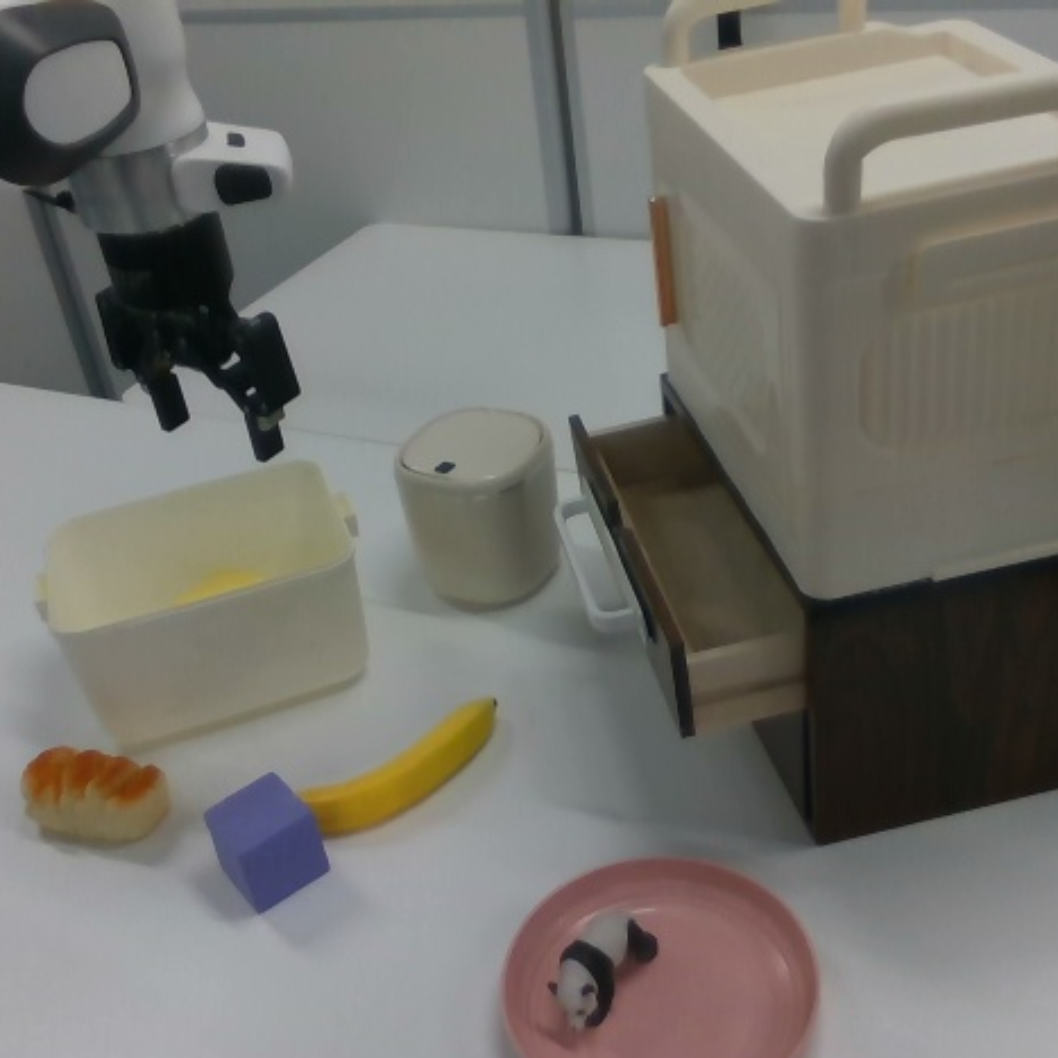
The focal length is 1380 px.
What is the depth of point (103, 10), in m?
0.73
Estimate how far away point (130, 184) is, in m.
0.79
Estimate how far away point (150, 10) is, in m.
0.76
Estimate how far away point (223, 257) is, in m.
0.86
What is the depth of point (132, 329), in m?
0.93
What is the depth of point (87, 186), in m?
0.80
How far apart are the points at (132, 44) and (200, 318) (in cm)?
17.2
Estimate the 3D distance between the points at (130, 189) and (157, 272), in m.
0.06
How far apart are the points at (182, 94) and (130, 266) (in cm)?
10.7
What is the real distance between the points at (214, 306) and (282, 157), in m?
0.10
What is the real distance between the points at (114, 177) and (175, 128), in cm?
4.5
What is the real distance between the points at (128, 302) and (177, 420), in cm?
12.9
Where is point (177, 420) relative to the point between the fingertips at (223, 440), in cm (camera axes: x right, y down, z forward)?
-3.6, -1.6, 2.0
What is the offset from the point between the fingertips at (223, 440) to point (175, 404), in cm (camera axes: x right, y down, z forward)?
-3.6, -2.6, 1.5
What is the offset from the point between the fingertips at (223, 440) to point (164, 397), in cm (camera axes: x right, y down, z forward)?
-4.2, -3.0, 0.5
